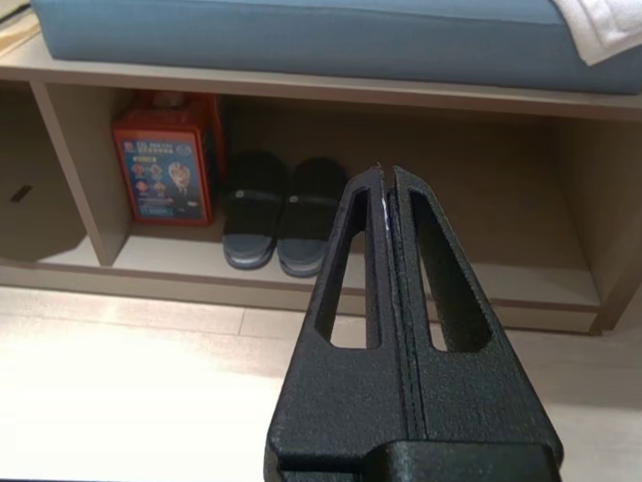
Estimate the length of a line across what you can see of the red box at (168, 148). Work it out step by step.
True size ≈ 20.1 cm
Endpoints: (168, 106), (168, 224)
Size in the image = 224 − 106 = 118 px
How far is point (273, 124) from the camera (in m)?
1.155
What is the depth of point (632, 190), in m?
0.775
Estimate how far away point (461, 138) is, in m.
1.140
